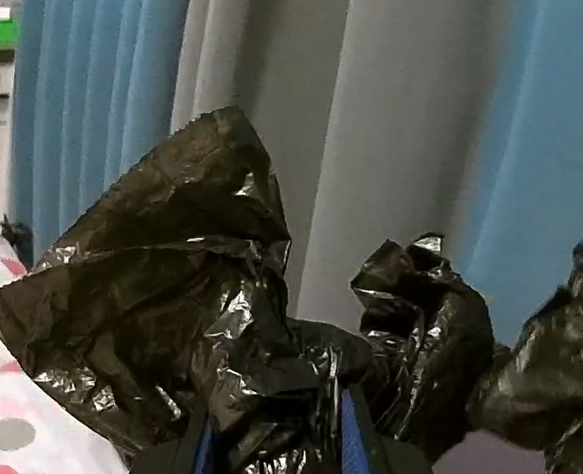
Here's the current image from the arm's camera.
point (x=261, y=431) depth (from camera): 10.8 cm.
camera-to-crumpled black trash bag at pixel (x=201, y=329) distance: 12.4 cm.
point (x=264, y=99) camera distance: 40.5 cm.
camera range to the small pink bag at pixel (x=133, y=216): Not in frame.
